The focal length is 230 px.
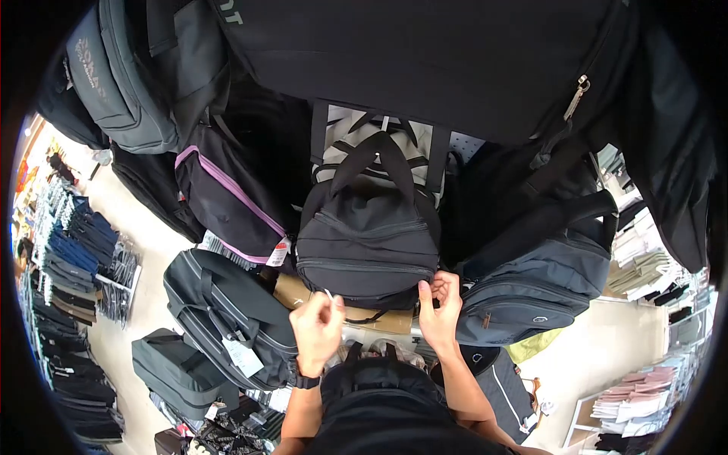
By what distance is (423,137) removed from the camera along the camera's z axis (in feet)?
1.11

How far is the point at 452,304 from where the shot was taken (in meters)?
0.35

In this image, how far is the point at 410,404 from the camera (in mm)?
346

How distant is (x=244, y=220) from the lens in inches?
15.44

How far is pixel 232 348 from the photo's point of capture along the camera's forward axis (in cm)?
48.3

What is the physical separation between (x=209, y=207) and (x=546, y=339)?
1782 mm

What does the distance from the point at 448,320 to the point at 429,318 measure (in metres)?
0.03

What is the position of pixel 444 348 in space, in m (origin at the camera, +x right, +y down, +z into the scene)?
(0.133, 0.206, 0.361)

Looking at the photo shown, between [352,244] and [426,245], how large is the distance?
0.331 feet

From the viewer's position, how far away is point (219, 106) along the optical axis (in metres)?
0.19

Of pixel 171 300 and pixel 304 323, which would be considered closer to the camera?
pixel 304 323

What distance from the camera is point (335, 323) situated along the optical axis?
323 millimetres

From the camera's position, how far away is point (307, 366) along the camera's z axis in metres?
0.32

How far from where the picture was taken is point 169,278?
527mm

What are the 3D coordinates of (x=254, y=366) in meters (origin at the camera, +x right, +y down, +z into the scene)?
(-0.312, 0.364, 0.500)

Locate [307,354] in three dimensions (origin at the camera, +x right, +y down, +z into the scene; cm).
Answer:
(-9.7, 19.1, 31.9)

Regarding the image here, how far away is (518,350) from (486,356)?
852mm

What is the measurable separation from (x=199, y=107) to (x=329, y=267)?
0.27 m

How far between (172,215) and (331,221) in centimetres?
56.8
